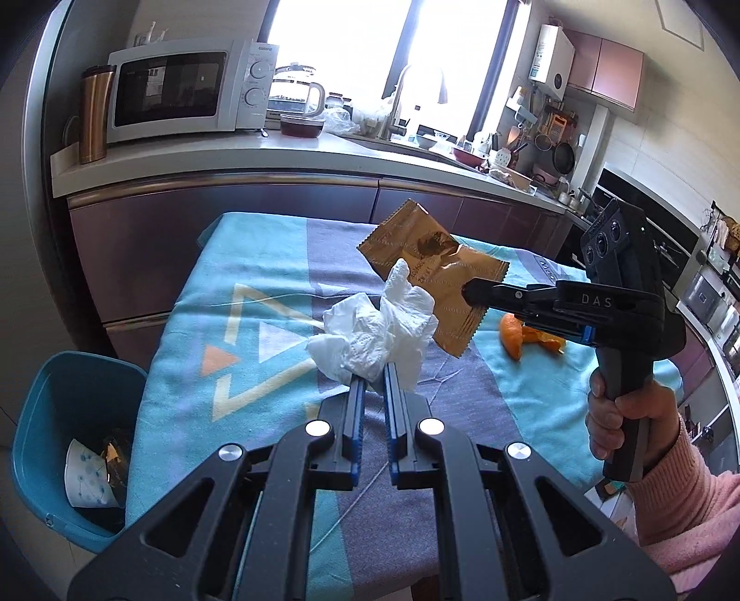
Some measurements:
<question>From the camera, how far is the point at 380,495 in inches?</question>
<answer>About 6 inches.</answer>
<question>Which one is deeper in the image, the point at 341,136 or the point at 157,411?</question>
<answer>The point at 341,136.</answer>
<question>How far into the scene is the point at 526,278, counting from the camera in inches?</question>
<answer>About 19 inches.</answer>
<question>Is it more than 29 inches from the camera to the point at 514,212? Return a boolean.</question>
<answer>True</answer>
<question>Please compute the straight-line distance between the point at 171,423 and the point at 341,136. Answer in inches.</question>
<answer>About 41 inches.</answer>
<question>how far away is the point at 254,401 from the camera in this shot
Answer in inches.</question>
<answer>About 7 inches.</answer>
